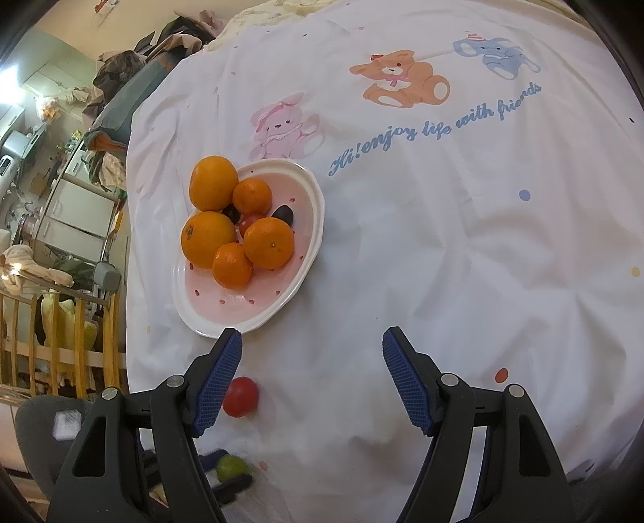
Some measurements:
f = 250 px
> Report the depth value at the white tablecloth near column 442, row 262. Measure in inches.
6 inches
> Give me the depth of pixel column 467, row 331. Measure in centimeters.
13 centimeters
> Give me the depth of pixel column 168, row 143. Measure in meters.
0.40 meters
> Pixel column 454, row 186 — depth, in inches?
7 inches
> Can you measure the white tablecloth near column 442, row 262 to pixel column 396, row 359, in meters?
0.09 meters
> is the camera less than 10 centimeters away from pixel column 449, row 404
Yes
